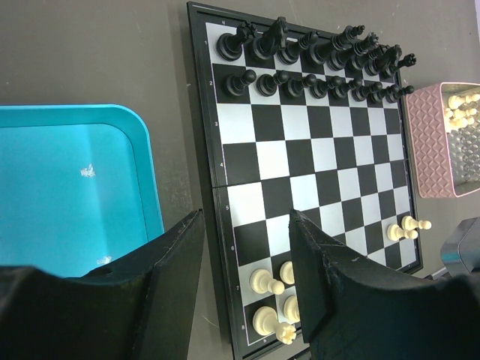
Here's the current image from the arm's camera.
Q1. In gripper-forward terms, how far away is the blue tray @ [75, 187] from the tips? Give it in mm. A rough figure will do. Leave out the unit.
A1. 47

Q2. How far forward, along the gripper's axis, is the pink tray @ [431, 142] from the tips of the jaws? Give it in mm. A rough figure will do. Leave out the unit.
A2. 244

Q3. Relative to where the hand is now, is the pink tray @ [431, 142] left or right?
A3. right

Q4. How far left/right must the TCP travel to sit in line with the blue tray @ [75, 187]? Give it in mm. A rough figure will do.
A4. left by 122

